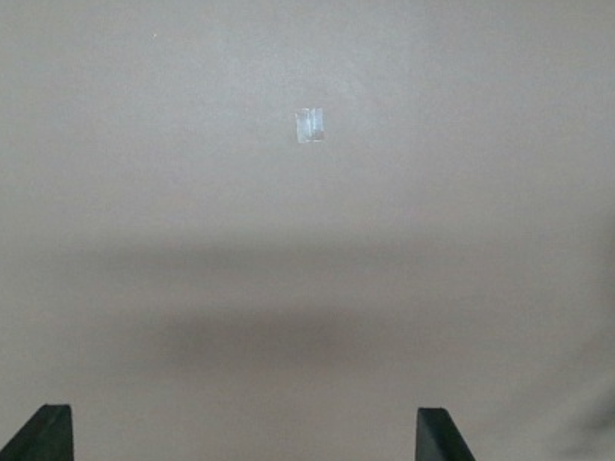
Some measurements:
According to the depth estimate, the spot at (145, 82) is 51 centimeters from the camera.
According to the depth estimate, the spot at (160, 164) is 52 centimeters from the camera.
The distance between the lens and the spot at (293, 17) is 51 centimeters.
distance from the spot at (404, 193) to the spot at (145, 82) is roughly 26 centimeters
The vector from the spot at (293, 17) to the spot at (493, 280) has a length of 30 centimeters.
